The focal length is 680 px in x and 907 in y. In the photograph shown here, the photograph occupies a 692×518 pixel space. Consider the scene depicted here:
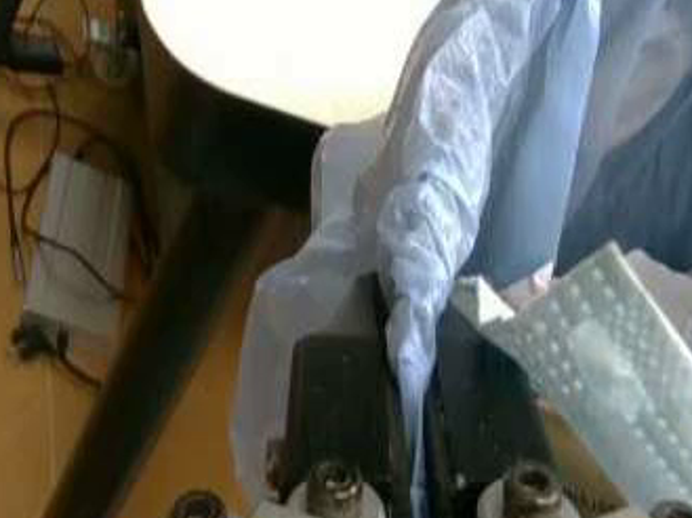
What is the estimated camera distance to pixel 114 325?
3.173 feet

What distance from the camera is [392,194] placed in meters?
0.127

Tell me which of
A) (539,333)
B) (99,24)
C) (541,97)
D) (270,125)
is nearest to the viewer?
(539,333)

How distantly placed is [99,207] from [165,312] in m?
0.744

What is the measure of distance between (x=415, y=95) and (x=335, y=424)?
5.7cm

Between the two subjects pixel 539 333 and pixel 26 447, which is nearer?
pixel 539 333

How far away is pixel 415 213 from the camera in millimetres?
123

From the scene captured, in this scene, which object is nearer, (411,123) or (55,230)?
(411,123)

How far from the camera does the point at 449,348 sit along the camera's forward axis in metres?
0.118

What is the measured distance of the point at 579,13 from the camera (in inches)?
6.15

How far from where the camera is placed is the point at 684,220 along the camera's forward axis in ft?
0.721

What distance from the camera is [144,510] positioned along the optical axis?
0.883 meters

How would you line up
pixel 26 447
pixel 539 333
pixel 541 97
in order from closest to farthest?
pixel 539 333
pixel 541 97
pixel 26 447

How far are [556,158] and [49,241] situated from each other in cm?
94.0

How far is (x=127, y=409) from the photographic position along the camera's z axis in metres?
0.395

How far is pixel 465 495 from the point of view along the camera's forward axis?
0.096 metres

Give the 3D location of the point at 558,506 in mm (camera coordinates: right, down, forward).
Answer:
(28, 25, 89)

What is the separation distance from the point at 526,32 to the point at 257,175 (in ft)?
0.455

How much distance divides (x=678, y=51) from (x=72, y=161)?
101.4 centimetres

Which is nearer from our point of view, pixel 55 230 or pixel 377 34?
pixel 377 34

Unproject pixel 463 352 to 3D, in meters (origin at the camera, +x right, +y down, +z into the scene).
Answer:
(0.020, 0.012, 0.117)

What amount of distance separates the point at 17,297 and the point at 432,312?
3.138 ft

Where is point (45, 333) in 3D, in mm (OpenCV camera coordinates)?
(-413, 77, 922)
